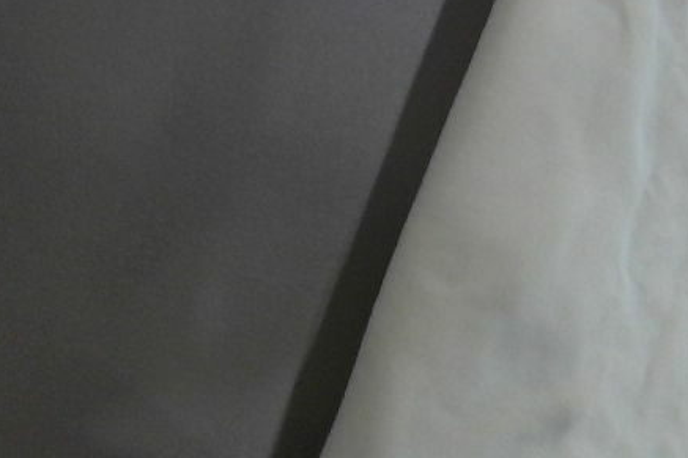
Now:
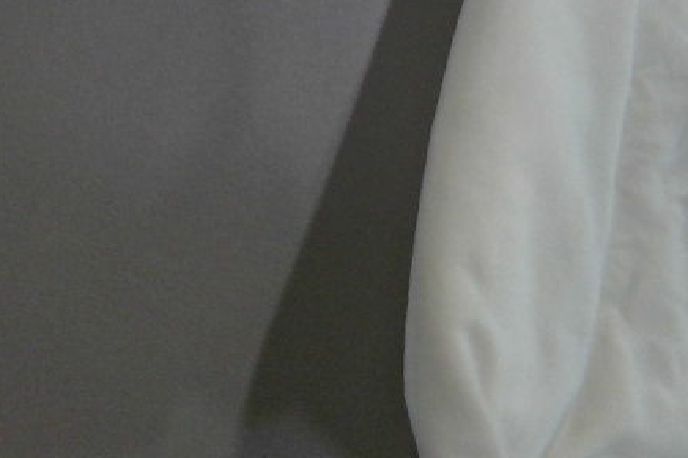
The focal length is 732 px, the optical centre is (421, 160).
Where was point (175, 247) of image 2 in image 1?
[195, 351]
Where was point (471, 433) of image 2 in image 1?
out of view
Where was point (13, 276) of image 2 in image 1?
[36, 382]
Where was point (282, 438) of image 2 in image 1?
out of view
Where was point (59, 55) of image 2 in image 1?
[90, 165]
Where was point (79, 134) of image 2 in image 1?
[106, 241]
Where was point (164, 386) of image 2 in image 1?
out of view
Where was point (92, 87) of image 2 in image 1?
[120, 195]
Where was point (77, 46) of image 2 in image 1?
[108, 155]
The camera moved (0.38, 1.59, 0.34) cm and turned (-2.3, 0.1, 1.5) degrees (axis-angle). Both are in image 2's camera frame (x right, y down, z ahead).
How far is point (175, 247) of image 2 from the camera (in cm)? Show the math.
In image 1: (195, 351)
Lens distortion: small
With the camera's turn undone = (195, 351) rotated by (2.3, -0.1, -1.5) degrees = (200, 326)
Shift in y = 326 − 247 = 79 px
Pixels from centre = 326 − 160 = 166 px
Depth = (focal length × move down − pixels from centre × move ahead) / shift = (732 × 1.59 − 166 × 0.34) / 79 = (1163.88 − 56.44) / 79 = 1107.44 / 79 = 14.0 cm
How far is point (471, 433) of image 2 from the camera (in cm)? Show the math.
In image 1: out of view, so can't triangulate
Estimated depth ≈ 14.2 cm
